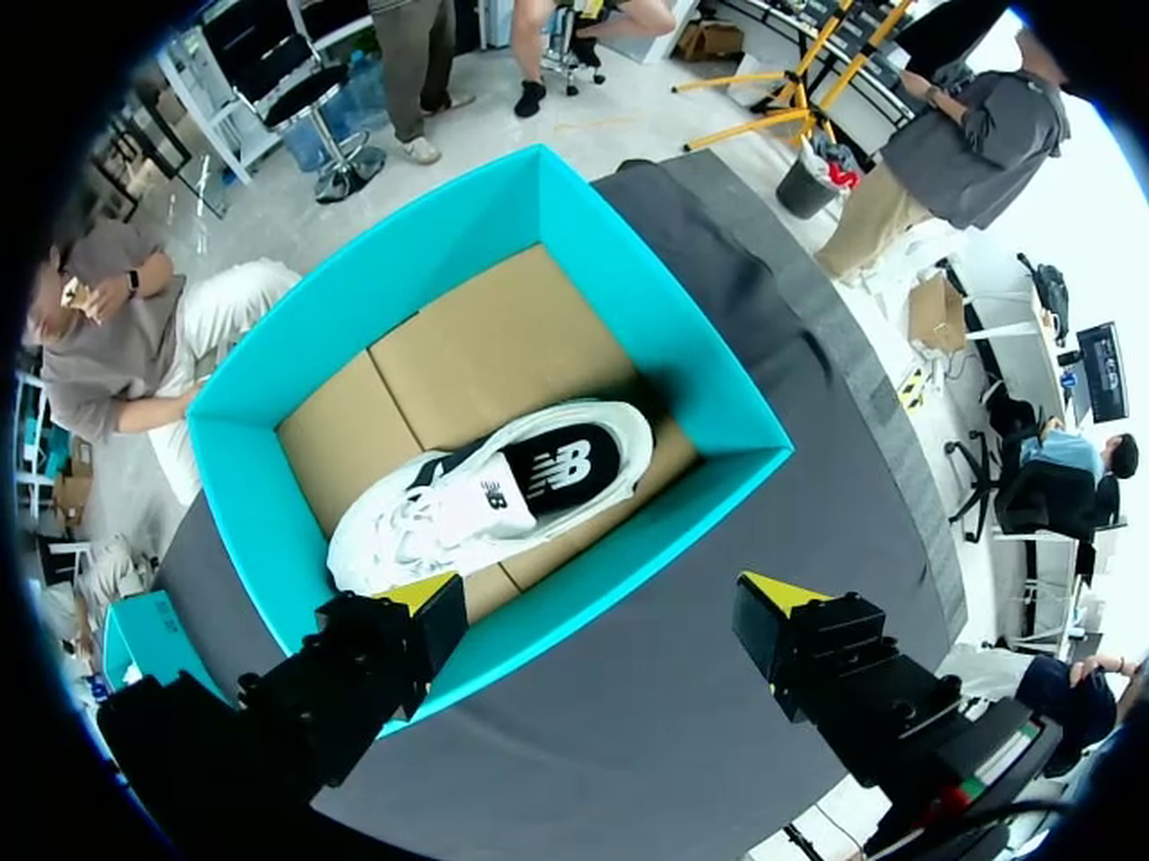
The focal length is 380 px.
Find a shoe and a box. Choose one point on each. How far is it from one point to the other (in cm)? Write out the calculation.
Shoe: pixel (469, 510), depth ≈ 23.0 cm
Box: pixel (365, 372), depth ≈ 31.4 cm
Offset across the image ≈ 18.6 cm
Depth offset = 31.4 - 23.0 = 8.4 cm
Total distance = √(offset across the image² + depth offset²) = √(18.6² + 8.4²) = 20.4 cm
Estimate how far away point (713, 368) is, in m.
0.247
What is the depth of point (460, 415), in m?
0.328
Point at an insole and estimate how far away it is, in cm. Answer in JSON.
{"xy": [561, 467], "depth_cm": 29.1}
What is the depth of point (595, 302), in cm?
34.0
